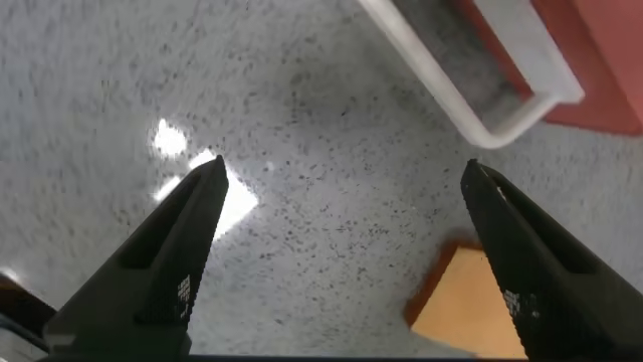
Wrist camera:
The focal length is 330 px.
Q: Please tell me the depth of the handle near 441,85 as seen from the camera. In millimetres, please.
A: 175 mm.
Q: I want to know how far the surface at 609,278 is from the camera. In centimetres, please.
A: 7.5 cm.
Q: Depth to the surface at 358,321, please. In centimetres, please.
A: 27.0 cm.
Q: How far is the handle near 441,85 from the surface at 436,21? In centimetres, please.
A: 6.0 cm.
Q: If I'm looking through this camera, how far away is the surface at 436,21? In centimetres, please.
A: 20.6 cm.
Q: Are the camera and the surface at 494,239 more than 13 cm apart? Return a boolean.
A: False
